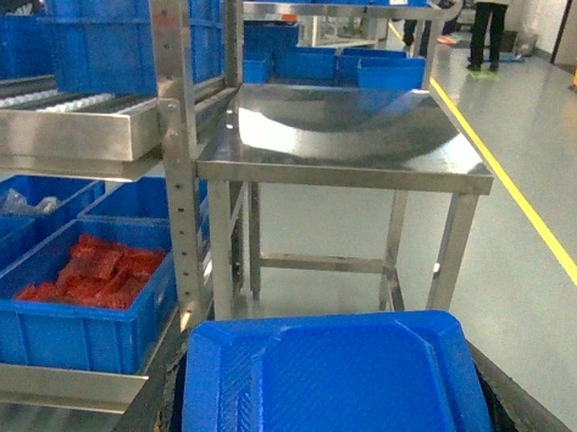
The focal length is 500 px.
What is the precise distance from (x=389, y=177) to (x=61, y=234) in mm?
893

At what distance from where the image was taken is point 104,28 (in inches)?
45.50

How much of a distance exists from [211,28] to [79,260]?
737mm

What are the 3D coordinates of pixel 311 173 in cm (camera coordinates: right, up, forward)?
(4.2, 7.8, 93.7)

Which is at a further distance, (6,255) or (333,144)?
(6,255)

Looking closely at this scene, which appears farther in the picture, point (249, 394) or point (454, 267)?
point (454, 267)

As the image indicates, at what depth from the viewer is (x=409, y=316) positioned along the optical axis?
80 mm

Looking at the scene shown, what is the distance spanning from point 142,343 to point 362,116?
745mm

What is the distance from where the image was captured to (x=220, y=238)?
3.382 feet

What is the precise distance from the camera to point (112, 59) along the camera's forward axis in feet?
3.873

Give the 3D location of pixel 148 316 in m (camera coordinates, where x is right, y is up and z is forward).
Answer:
(-0.301, -0.217, 1.042)

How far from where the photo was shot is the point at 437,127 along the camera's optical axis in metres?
1.169

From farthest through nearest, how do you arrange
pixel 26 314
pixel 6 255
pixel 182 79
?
1. pixel 6 255
2. pixel 26 314
3. pixel 182 79

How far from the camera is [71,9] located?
3.780ft

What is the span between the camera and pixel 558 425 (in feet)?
0.229

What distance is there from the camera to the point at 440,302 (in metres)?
1.040

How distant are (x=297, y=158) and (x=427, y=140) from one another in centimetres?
30.7

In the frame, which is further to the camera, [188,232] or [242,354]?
[188,232]

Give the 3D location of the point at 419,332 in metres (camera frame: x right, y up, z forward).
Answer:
(0.021, -0.019, 0.078)

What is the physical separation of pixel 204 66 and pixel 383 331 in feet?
4.614

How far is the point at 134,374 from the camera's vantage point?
1.009 m

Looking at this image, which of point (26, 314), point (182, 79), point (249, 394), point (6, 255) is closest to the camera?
point (249, 394)

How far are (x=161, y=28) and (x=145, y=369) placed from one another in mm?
681
